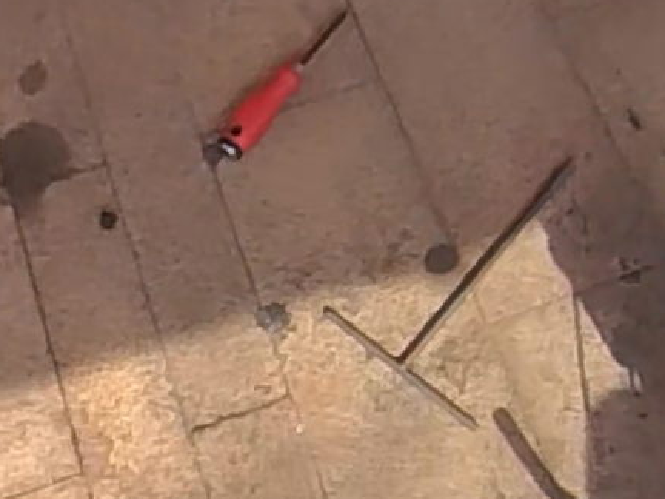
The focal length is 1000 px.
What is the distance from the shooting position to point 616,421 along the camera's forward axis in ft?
3.00

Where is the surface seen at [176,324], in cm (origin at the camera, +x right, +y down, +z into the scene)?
(-14.9, 7.2, 97.0)

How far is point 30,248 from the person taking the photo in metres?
1.01

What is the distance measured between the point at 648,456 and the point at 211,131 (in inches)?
21.26

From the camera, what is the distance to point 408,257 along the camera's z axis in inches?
38.84

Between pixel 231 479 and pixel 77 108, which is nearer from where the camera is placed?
pixel 231 479

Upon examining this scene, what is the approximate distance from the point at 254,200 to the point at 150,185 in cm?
10.7

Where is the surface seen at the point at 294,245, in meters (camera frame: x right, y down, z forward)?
(-0.037, -0.004, 0.997)

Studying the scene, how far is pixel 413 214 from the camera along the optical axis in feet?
3.30

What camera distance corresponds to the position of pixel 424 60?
1.08m

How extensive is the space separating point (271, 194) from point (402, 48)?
22.3cm

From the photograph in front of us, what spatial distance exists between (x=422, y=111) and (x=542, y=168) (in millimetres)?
139

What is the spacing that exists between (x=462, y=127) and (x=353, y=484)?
0.39 metres

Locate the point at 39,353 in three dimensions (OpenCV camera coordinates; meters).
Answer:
(-0.277, 0.099, 0.970)

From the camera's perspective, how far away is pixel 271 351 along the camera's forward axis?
3.142 ft

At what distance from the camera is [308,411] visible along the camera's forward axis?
0.94m

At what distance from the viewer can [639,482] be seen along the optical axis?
0.89 metres

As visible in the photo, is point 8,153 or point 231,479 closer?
point 231,479

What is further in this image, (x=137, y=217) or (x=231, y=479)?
(x=137, y=217)

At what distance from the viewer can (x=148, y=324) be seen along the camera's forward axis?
97.0 centimetres

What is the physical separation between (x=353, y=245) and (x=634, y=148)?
31.1 centimetres
